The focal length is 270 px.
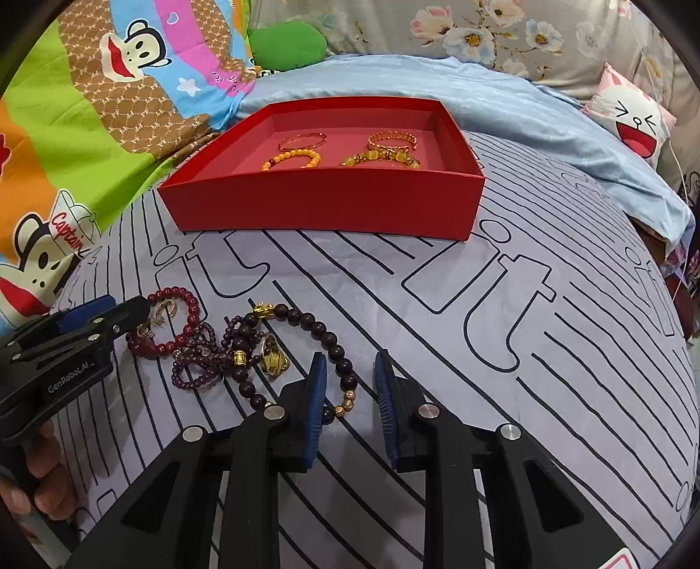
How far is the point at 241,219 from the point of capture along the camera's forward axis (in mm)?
187

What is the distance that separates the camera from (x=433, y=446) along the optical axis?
0.218 ft

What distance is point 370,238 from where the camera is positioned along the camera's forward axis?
180 millimetres

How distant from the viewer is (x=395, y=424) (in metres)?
0.08

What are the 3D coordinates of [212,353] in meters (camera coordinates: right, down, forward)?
(-0.073, 0.031, 0.127)

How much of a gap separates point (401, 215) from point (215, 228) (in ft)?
0.48

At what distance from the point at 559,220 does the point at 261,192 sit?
0.826ft

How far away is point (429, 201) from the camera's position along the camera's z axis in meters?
0.15

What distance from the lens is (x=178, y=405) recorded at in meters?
0.12

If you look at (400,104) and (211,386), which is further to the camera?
(400,104)

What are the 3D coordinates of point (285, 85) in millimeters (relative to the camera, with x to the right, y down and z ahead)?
(-148, -471, 465)

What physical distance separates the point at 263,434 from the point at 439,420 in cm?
5.3

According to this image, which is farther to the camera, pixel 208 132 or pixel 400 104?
pixel 208 132

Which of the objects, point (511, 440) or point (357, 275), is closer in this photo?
point (511, 440)

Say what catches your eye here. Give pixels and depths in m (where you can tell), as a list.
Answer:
- white cat cushion (635,122)
- dark red bead bracelet (182,295)
- red tray (324,203): 0.167 m
- dark brown bead bracelet (322,333)
- grey bedsheet (481,350): 0.127 m
- gold ring (274,357)

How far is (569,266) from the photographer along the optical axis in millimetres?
155

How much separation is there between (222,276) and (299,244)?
0.191 ft

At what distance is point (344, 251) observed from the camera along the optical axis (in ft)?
0.57
